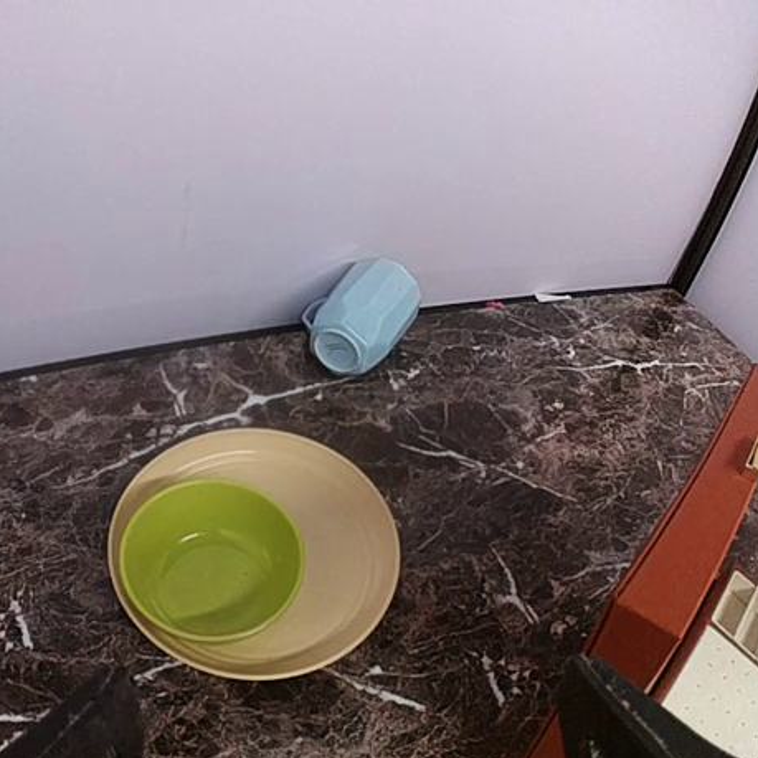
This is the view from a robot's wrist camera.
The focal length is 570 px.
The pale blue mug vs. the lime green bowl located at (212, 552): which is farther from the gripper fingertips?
the pale blue mug
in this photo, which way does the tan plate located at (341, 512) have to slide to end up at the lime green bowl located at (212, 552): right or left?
left
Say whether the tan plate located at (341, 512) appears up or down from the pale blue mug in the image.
down
